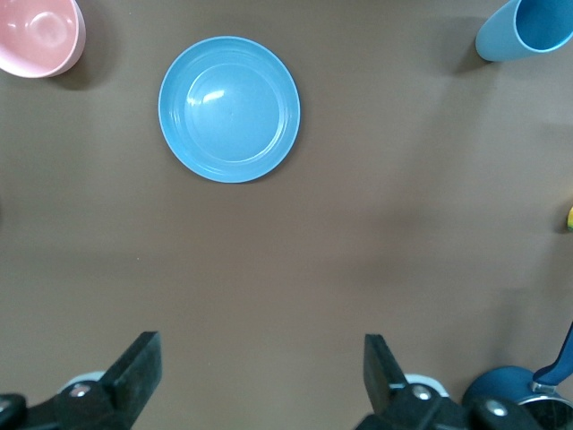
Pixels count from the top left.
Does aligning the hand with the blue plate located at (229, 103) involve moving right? No
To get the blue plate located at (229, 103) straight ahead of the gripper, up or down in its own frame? Up
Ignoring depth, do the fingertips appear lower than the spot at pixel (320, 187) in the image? Yes
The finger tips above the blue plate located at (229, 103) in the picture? No
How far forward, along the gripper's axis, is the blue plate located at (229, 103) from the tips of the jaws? 36.3 centimeters
